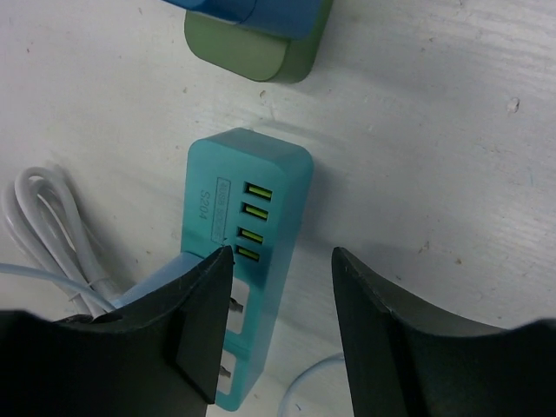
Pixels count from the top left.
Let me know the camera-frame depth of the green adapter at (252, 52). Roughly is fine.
About 12 cm

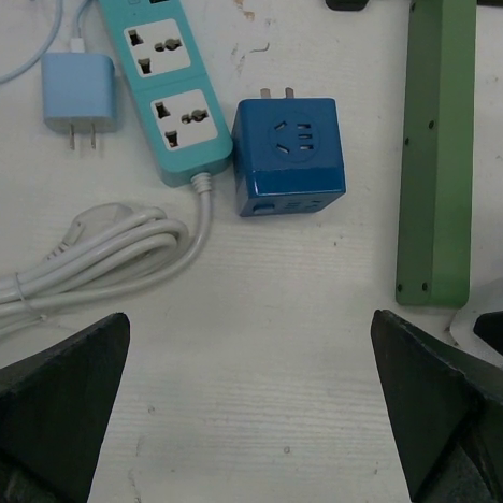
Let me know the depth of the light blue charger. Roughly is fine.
About 25 cm

